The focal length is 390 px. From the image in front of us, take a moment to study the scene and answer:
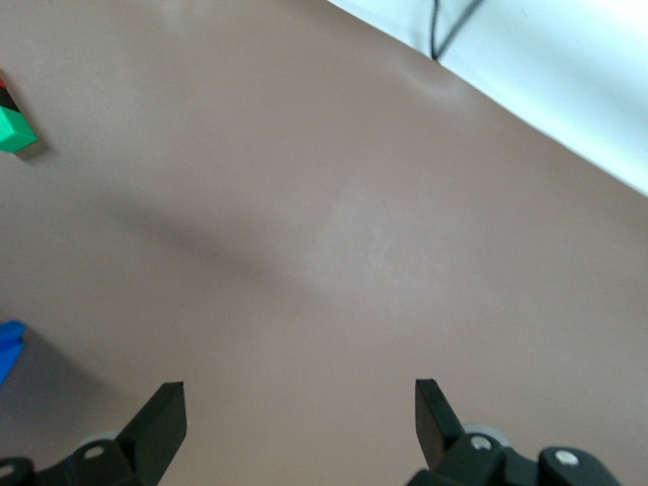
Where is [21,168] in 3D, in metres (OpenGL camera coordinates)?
(-0.368, 0.092, -0.469)

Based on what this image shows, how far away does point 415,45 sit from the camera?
50.3cm

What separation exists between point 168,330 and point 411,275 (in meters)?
0.32

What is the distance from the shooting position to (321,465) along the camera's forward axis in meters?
0.52

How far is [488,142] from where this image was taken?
52.0 cm

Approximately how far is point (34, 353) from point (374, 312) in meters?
0.43

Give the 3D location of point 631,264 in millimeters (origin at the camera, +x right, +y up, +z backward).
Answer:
(430, -28, -547)

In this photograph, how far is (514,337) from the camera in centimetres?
53.6

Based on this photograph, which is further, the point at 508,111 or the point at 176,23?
the point at 508,111

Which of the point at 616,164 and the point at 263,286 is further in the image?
the point at 616,164

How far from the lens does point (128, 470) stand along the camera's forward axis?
0.09m

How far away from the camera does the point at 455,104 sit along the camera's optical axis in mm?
514

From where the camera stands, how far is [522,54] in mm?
503

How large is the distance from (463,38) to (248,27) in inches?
10.81

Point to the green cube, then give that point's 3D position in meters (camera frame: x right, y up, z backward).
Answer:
(16, 127), at (-0.352, 0.134, -0.441)

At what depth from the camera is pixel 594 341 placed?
0.55 metres

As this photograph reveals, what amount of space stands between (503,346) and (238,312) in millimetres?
361
